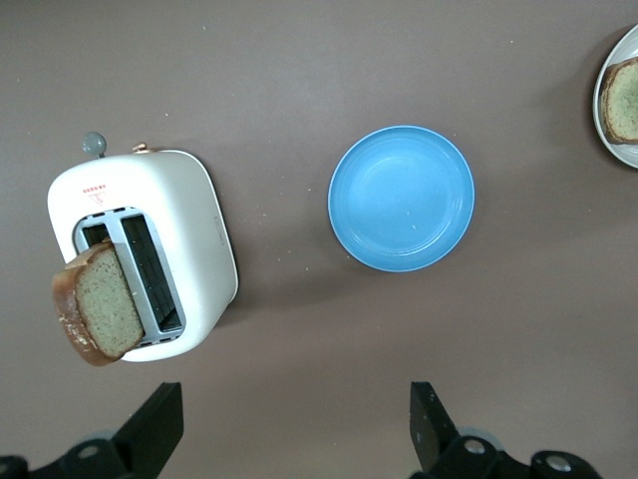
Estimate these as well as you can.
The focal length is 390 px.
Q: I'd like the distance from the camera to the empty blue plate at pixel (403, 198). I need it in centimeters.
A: Approx. 53.8 cm.
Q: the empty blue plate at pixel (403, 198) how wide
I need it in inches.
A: Approx. 7.8 in.
